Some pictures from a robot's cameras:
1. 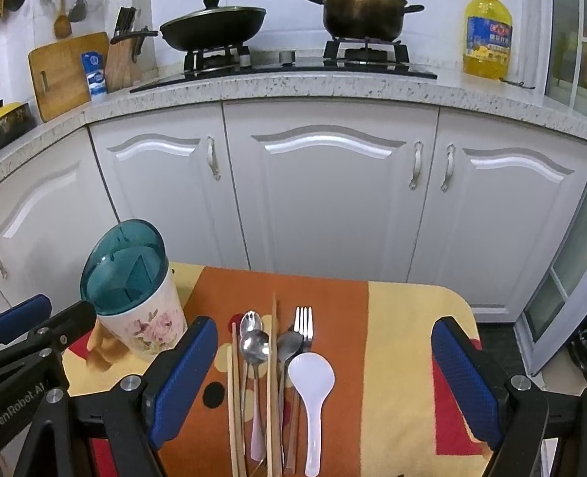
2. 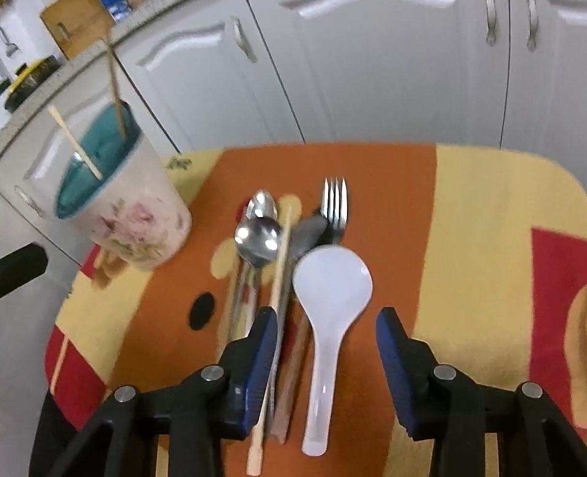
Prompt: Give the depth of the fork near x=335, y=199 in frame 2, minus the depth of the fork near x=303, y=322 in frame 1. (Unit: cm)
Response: -12.3 cm

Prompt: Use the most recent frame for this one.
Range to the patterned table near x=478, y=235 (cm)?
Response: 19.5 cm

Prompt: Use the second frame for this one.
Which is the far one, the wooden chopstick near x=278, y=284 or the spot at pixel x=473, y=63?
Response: the spot at pixel x=473, y=63

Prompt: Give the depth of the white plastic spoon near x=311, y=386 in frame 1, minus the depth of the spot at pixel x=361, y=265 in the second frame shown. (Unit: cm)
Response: 8.7 cm

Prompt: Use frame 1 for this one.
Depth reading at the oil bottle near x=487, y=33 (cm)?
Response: 63.2 cm

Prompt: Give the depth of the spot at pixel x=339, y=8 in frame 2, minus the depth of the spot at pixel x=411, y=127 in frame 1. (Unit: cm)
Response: -14.3 cm

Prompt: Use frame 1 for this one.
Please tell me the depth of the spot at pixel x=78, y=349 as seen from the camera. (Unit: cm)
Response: 35.2 cm

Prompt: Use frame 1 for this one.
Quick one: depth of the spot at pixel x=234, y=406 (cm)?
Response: 29.4 cm

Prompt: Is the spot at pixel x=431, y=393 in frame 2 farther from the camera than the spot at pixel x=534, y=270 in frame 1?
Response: nope

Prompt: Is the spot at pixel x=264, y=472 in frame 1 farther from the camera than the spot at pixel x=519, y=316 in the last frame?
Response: yep

